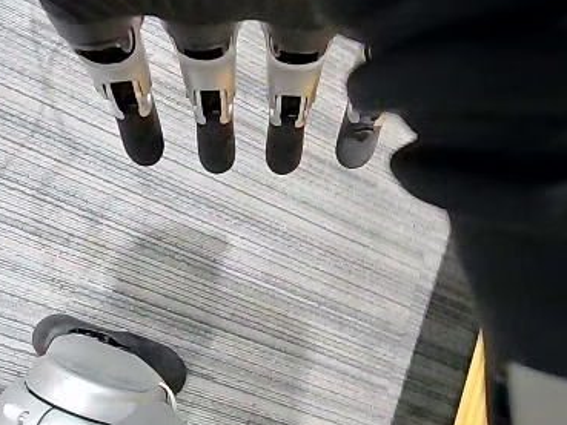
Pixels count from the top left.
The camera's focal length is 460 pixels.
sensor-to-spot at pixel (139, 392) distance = 11.3 in
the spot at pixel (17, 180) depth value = 20.7 in
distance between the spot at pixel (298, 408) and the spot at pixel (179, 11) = 23.6 in
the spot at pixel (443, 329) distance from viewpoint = 27.3 in
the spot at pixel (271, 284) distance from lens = 24.0 in
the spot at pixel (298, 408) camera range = 23.7 in
